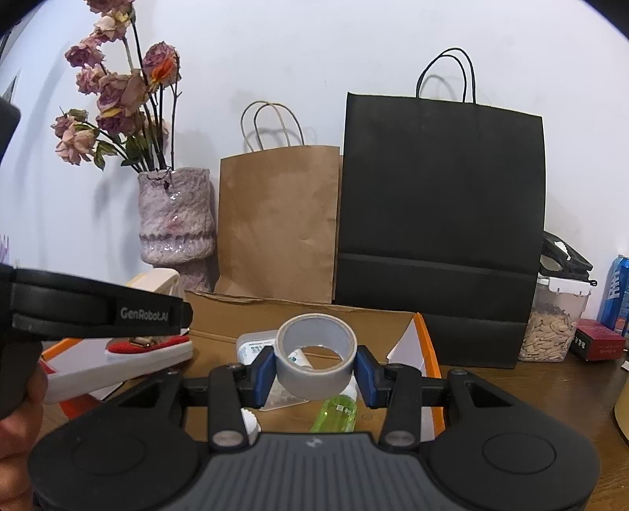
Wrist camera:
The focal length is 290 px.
**Question:** With pixel columns counted from the left edge, is the container near column 560, row 300's column minus the centre column negative or positive?
**Answer:** Positive.

**Question:** For someone looking through this camera's viewfinder, is the container near column 560, row 300 on their right or left?
**Answer:** Right.

